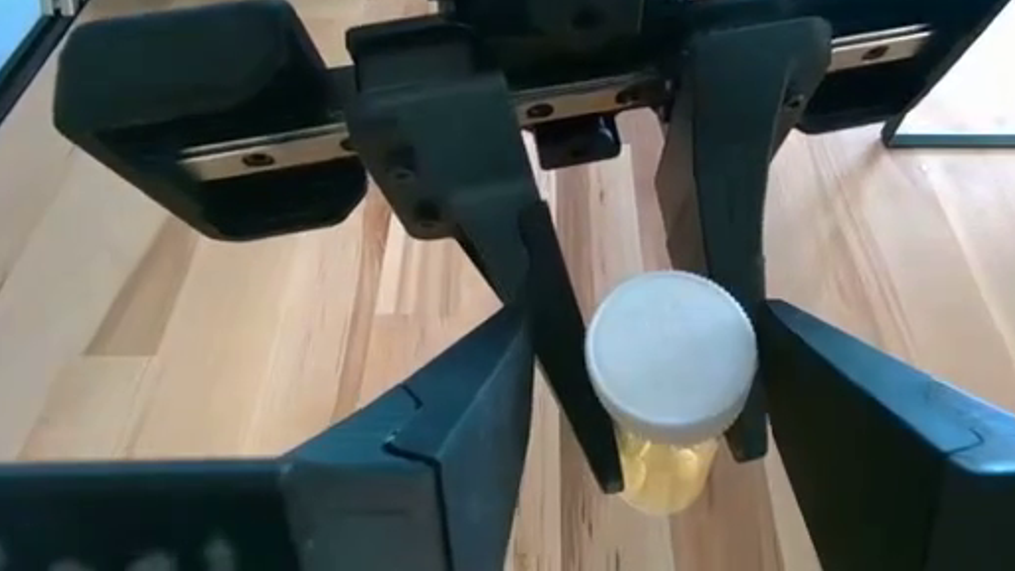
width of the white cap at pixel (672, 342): 26 mm
